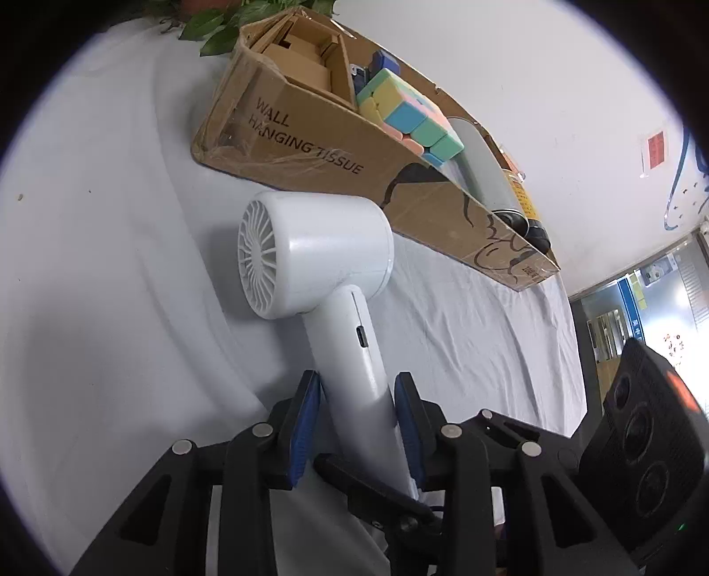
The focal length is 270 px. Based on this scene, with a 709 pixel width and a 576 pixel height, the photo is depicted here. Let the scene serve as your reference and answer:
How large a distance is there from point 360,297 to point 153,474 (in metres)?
0.102

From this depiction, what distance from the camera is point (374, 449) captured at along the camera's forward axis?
10.4cm

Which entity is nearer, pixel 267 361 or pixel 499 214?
pixel 267 361

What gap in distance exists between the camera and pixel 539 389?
295 mm

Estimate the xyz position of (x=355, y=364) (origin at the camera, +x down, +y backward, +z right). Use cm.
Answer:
(2.4, -10.8, 0.0)

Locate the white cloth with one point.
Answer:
[111,222]

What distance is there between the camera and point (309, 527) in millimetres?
94

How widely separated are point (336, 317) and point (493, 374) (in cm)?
19.3

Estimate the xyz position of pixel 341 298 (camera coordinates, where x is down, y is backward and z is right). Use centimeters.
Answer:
(-0.2, -11.1, -0.5)

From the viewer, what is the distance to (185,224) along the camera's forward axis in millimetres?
115

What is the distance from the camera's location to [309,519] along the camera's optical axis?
9.7 centimetres

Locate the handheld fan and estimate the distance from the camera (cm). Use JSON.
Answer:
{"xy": [328, 284], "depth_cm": 10.7}

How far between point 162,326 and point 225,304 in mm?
32

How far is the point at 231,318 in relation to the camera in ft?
0.379

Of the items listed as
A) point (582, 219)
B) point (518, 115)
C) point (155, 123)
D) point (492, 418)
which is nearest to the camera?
point (492, 418)

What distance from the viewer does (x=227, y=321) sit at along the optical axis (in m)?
0.114

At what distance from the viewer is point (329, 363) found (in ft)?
0.366

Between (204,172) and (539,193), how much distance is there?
3.480ft

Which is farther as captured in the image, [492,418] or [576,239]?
[576,239]
